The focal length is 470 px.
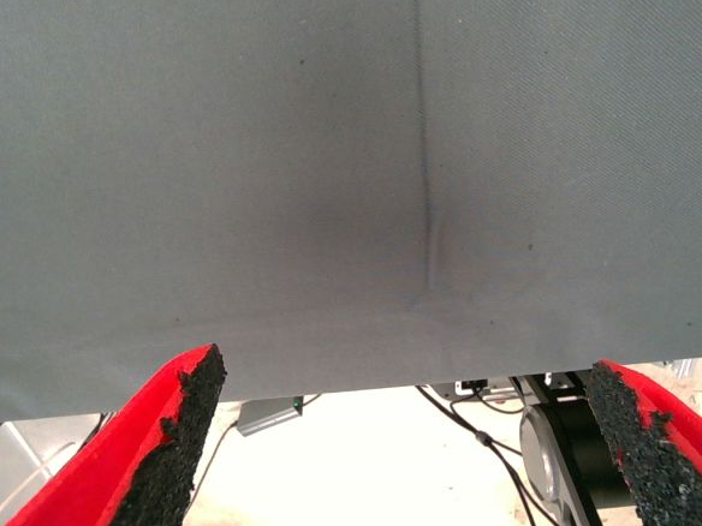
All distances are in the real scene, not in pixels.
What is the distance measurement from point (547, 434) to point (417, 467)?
1.22 metres

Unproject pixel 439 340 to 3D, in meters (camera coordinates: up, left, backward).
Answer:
(-0.041, -0.046, -0.245)

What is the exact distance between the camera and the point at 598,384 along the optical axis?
0.09m

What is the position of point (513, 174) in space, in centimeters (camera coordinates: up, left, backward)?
(3.8, -7.0, -19.9)

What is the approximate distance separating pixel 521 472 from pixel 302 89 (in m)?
0.70

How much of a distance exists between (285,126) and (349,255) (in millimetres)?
65

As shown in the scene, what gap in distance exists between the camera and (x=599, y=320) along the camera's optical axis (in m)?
0.24

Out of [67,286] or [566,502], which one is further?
[566,502]

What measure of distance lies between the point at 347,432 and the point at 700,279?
1.44 m

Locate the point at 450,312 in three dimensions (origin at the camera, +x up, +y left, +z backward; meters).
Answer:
(-0.025, -0.050, -0.236)

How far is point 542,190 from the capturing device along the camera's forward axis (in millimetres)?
203

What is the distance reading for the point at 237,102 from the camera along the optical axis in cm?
18.1

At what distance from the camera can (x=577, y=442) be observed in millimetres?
516

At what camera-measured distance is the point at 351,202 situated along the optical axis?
204 mm

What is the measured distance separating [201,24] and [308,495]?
181.2 cm

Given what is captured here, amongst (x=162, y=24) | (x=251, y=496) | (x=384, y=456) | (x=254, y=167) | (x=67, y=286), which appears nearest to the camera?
(x=162, y=24)

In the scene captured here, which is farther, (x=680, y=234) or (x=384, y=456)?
(x=384, y=456)

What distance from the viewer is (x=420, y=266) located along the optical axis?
0.22 m

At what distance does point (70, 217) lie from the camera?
0.21 m

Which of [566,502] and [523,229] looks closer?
[523,229]

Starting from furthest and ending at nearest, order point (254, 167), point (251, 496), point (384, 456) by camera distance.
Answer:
1. point (251, 496)
2. point (384, 456)
3. point (254, 167)

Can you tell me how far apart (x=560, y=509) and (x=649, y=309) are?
370mm

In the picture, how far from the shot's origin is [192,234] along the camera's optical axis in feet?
0.69
